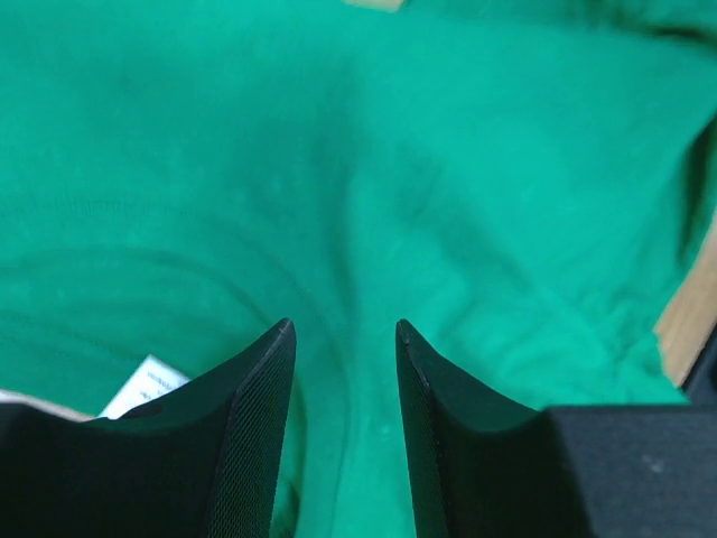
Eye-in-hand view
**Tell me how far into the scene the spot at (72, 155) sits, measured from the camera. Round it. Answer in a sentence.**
Measured from the camera, the spot at (72, 155) is 6 inches away.

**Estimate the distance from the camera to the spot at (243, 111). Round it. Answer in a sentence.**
The spot at (243, 111) sits 7 inches from the camera.

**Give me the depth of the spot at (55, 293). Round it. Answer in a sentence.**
The z-distance from the camera to the spot at (55, 293) is 6 inches.

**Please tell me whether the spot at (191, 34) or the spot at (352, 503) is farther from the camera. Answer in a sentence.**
Ranking the spot at (191, 34) and the spot at (352, 503) by depth, the farther comes out as the spot at (352, 503).

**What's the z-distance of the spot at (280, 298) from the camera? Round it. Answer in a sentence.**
The camera depth at the spot at (280, 298) is 7 inches.

